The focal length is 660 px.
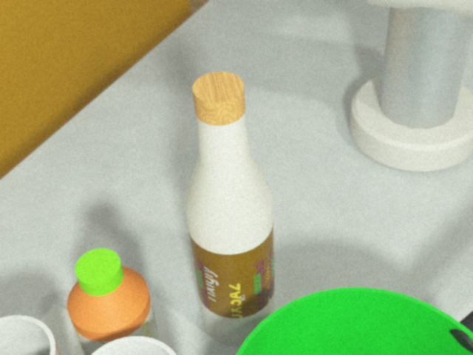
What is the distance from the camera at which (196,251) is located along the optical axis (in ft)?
1.51

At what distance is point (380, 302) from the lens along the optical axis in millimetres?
444

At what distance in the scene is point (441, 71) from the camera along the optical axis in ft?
1.97

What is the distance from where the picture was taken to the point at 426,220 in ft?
1.99

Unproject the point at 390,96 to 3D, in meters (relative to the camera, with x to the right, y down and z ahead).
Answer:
(0.149, -0.078, 0.642)

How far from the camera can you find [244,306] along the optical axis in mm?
486

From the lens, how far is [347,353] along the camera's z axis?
48.8 cm

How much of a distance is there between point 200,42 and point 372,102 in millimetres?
264

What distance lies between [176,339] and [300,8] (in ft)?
1.72

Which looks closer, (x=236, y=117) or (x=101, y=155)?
(x=236, y=117)

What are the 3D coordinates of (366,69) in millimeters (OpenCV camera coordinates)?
(154, -128, 782)

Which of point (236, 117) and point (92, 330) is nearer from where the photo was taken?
point (236, 117)

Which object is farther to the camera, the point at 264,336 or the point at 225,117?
the point at 264,336

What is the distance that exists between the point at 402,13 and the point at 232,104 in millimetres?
269

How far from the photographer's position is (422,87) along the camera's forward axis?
0.61 m

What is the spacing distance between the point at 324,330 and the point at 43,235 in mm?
292

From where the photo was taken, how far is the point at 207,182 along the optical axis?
1.368ft
